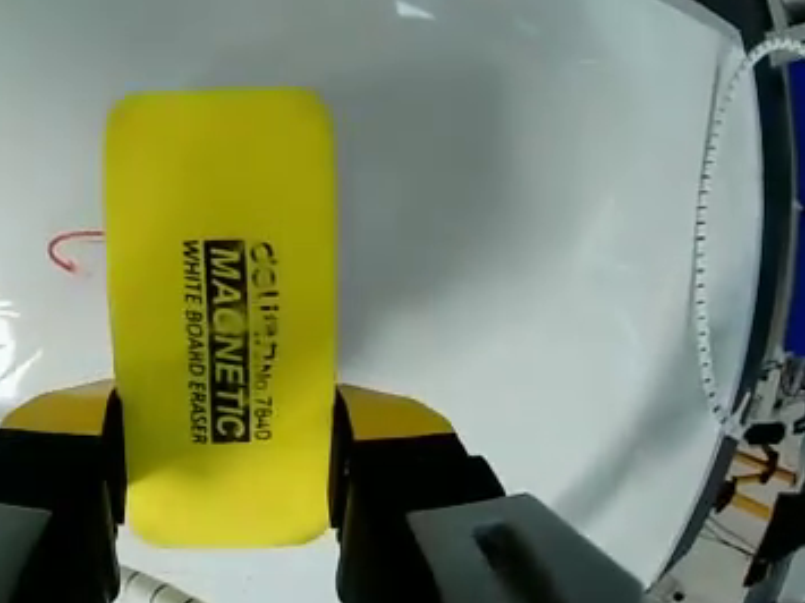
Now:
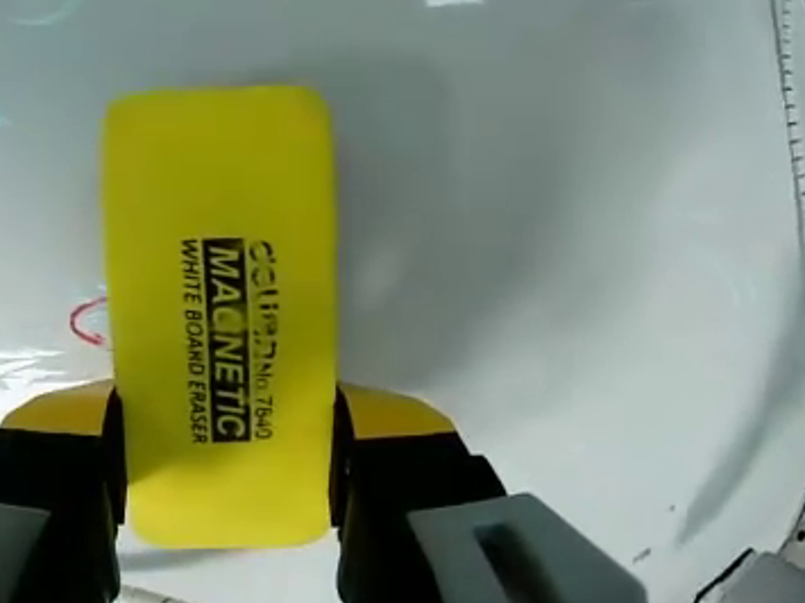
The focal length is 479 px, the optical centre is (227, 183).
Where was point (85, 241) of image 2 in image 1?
[72, 184]
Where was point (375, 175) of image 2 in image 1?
hidden
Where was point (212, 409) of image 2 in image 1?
moved
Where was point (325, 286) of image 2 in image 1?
moved
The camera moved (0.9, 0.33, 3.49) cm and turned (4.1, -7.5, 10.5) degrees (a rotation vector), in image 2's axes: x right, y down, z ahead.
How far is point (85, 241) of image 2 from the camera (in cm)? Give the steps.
In image 1: (72, 184)
Lens distortion: small
With the camera's turn undone = (72, 184) rotated by (-4.1, 7.5, -10.5) degrees = (144, 239)
Parallax in x = 144 - 85 = 59 px
Pixels from centre = 144 - 227 = -83 px
Depth = (focal length * move right - pixels from centre * move ahead) / parallax = (479 * 0.9 - (-83) * 3.49) / 59 = (431.1 - (-289.67)) / 59 = 720.77 / 59 = 12.2 cm
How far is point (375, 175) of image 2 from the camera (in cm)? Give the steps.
In image 1: hidden, so can't triangulate
Estimated depth ~ 12.4 cm
